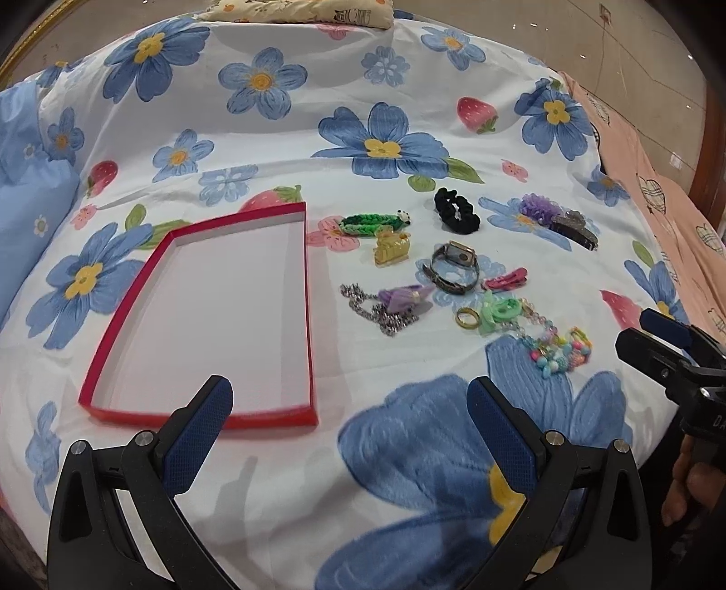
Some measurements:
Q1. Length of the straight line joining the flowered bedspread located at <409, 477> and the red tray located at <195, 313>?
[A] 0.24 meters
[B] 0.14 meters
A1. A

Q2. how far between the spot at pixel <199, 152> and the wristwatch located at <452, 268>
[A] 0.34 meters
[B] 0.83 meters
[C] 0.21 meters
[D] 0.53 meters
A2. D

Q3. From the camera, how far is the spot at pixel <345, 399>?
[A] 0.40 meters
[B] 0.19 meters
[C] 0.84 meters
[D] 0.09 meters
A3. B

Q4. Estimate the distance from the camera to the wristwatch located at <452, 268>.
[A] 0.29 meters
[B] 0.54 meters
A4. A

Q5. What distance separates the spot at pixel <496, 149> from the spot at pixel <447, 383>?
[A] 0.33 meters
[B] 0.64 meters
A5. B

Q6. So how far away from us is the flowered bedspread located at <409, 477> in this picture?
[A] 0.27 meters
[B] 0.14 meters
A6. B

